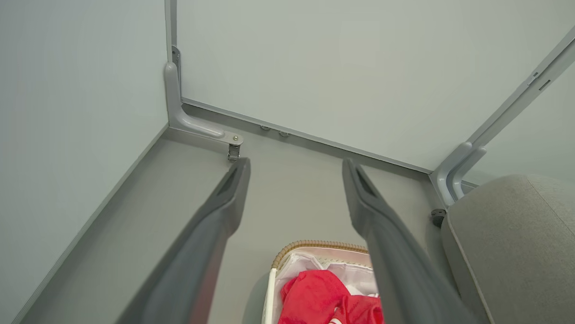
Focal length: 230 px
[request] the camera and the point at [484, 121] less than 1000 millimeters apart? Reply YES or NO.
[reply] YES
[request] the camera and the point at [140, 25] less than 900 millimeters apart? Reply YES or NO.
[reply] YES
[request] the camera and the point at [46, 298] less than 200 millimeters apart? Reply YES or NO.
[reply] NO
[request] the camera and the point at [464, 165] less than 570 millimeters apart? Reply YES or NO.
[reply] NO
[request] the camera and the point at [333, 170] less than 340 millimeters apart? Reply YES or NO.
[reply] NO
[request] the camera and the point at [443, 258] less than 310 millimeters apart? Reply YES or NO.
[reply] NO
